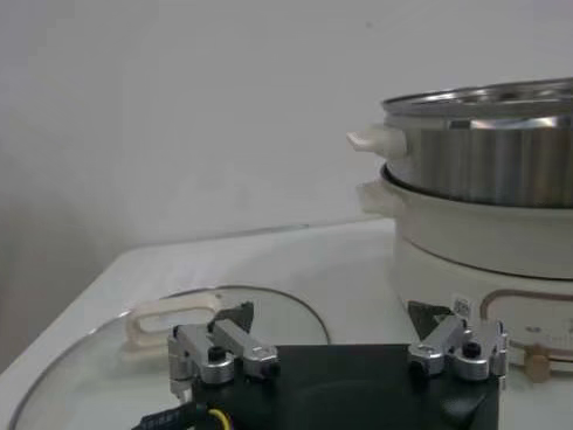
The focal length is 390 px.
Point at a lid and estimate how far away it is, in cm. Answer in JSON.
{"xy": [494, 105], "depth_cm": 25.9}
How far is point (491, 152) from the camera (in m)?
0.27
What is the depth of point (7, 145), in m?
0.62
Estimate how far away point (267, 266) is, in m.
0.56
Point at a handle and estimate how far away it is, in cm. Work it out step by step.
Pixel: (380, 139)
Edges: (374, 153), (381, 125)
Size in pixels = sqrt((381 - 374)^2 + (153 - 125)^2) = 29 px
True size: about 2.8 cm
Depth = focal length * true size / size in pixels = 390 * 2.8 / 29 = 37.7 cm
